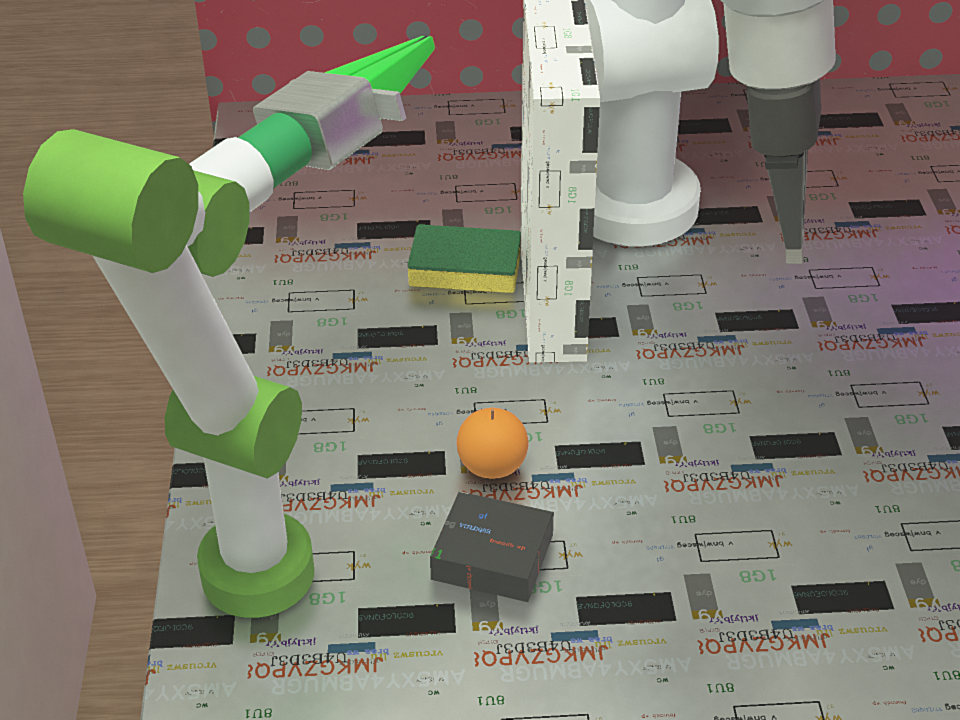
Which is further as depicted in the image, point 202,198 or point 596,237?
point 596,237

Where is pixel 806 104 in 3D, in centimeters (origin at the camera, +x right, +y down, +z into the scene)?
(22.6, -17.7, 106.5)

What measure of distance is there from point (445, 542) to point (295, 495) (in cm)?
15.4

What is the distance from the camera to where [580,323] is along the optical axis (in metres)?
1.394

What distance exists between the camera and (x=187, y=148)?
327.4 cm

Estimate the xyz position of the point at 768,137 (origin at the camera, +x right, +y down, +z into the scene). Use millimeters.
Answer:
(202, -156, 1081)

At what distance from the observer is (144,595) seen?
7.690 ft

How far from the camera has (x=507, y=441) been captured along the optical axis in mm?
1277

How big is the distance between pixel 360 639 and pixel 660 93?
61.2cm

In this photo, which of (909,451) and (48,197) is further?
(909,451)

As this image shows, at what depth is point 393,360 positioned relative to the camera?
4.686 feet

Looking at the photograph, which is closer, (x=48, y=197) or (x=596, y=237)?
(x=48, y=197)

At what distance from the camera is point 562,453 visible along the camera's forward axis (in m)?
1.334

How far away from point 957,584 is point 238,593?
564 millimetres

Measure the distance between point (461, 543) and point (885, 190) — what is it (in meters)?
0.687

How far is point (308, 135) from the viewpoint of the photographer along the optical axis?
1.142 m

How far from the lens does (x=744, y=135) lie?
1.711 meters
